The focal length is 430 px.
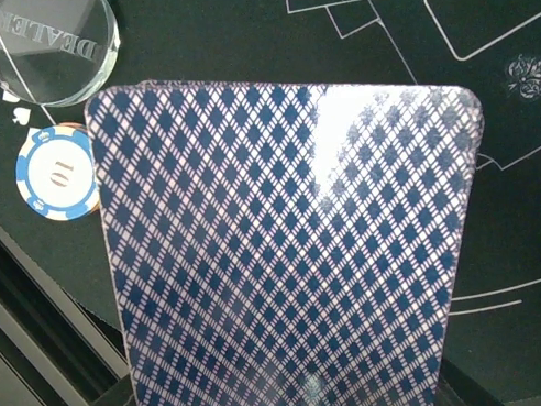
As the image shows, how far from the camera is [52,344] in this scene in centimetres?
21.2

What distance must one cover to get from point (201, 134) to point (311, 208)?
20 mm

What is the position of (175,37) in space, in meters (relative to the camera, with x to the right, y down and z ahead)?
(-0.042, -0.073, 0.195)

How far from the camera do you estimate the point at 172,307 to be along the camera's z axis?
70 millimetres

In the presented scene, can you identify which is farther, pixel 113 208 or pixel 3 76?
pixel 3 76

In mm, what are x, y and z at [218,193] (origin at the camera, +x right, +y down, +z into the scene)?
(-8, -1, 67)

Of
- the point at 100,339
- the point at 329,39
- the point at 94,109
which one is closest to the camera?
the point at 94,109

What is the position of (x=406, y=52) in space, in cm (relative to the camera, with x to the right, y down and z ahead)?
(5.9, -6.5, 18.8)

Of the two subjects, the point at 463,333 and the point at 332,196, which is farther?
the point at 463,333

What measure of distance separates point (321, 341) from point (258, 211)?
1.01 inches

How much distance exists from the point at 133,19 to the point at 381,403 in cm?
18.7

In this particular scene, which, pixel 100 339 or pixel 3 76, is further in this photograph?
pixel 100 339

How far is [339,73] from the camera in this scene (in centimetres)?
19.0

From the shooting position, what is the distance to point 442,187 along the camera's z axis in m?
0.066

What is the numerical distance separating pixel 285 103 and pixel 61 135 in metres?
0.150

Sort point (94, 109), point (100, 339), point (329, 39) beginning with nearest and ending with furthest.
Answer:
point (94, 109) < point (329, 39) < point (100, 339)

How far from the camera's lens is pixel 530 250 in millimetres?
187

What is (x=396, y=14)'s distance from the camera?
0.187 meters

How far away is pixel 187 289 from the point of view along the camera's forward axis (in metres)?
0.070

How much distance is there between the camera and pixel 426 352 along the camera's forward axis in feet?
0.238

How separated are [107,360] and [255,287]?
0.595 feet

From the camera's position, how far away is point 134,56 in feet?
0.645

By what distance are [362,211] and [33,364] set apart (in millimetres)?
207
